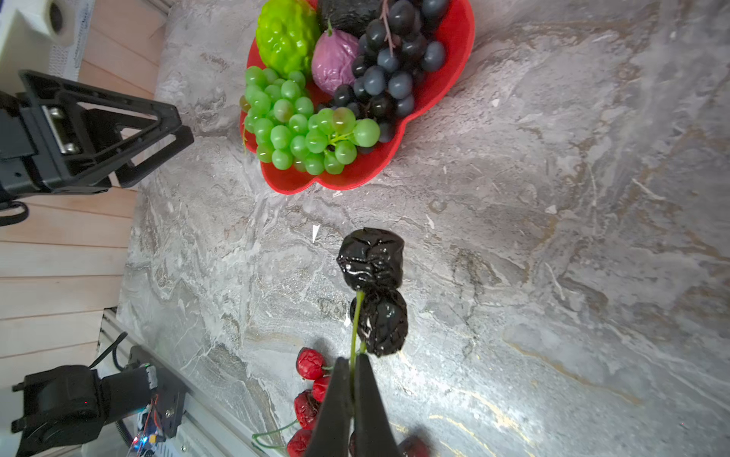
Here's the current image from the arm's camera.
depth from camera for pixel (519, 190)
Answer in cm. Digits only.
18.2

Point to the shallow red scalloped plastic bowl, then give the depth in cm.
(356, 180), 20.2 centimetres

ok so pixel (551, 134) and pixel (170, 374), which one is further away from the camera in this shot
pixel (170, 374)

